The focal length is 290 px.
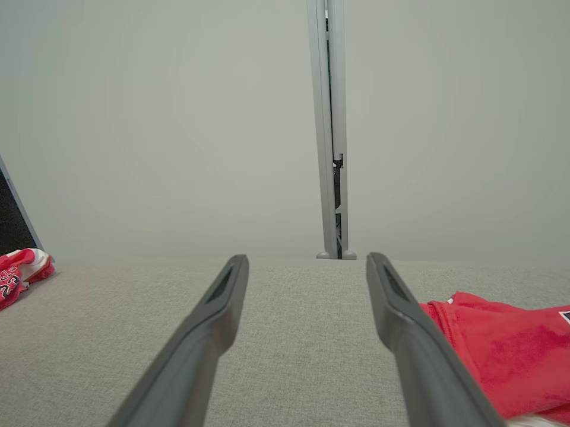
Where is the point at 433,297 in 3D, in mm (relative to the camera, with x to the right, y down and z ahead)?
(189, 107, 363)

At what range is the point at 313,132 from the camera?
0.696m

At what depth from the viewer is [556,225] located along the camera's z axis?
2.066 feet

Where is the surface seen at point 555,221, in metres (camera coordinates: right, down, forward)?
(0.620, 0.019, 0.627)

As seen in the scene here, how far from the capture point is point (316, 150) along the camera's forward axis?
71.0 centimetres

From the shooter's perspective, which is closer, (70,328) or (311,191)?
(70,328)

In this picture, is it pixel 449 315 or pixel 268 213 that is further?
pixel 268 213

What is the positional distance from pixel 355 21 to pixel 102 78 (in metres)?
0.637

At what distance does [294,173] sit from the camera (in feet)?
2.430

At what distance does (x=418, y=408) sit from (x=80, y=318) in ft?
1.539

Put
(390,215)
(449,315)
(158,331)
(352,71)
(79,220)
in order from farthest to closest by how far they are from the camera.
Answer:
(79,220) > (390,215) > (352,71) > (158,331) > (449,315)

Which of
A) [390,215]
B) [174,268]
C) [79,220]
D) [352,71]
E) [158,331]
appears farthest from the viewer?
[79,220]

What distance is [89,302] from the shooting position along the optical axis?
444 mm

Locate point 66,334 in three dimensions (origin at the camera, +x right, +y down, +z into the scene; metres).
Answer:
(-0.273, 0.151, 0.377)

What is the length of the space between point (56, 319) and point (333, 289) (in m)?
0.380

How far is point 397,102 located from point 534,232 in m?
0.444

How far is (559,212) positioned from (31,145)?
55.54 inches

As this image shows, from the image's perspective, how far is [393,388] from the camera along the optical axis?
0.248 m

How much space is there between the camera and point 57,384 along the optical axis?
0.986ft

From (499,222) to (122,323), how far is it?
2.543 feet

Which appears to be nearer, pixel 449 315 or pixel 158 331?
pixel 449 315

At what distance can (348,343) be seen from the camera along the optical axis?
30.1 centimetres

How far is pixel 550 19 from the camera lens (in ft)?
1.665
